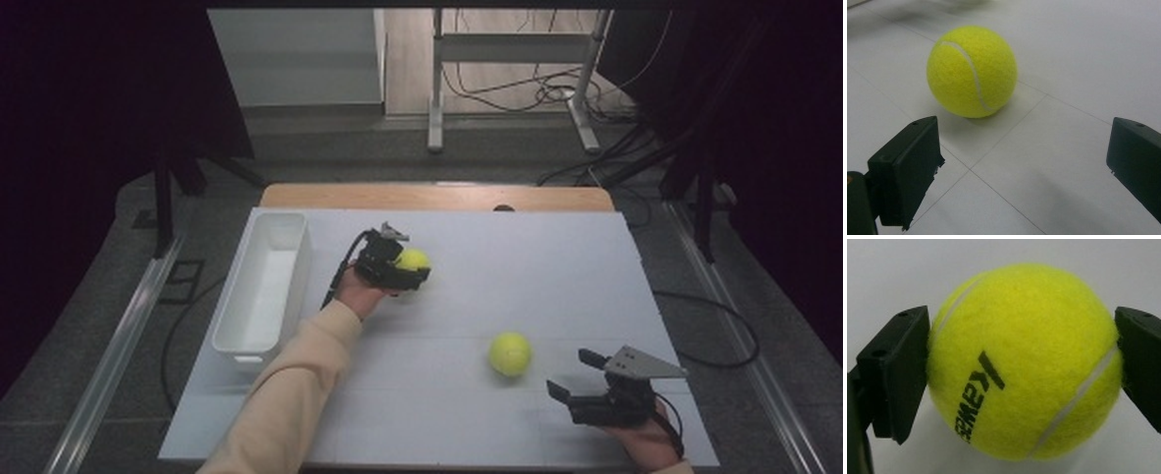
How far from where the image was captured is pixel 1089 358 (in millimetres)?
65

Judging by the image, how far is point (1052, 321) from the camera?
63 millimetres

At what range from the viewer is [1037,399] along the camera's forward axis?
63 mm

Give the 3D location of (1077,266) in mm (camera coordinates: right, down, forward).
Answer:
(49, -60, 184)

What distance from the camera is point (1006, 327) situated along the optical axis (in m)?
0.062

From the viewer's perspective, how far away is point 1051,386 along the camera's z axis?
2.44 inches

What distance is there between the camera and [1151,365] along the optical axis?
0.080 m

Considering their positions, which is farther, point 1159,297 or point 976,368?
point 1159,297

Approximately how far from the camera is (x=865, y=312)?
0.519 ft

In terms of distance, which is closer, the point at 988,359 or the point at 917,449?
the point at 988,359

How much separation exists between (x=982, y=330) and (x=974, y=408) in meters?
0.019

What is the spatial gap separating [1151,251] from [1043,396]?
18.5 cm

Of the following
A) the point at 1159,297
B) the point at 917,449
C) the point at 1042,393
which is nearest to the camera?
the point at 1042,393

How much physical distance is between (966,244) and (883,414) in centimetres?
14.5

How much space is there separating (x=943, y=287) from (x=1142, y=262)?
0.136 metres

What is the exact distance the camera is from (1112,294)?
176 millimetres

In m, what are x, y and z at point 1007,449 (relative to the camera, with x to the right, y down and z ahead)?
(0.001, 0.024, 0.072)

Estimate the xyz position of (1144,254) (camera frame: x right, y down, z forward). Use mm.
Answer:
(99, -72, 193)

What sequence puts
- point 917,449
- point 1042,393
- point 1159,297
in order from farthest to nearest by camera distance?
point 1159,297
point 917,449
point 1042,393

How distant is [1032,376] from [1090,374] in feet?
0.049

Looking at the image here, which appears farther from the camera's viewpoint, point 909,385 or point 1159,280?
point 1159,280

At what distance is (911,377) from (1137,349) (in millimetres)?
69

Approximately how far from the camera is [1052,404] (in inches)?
2.49
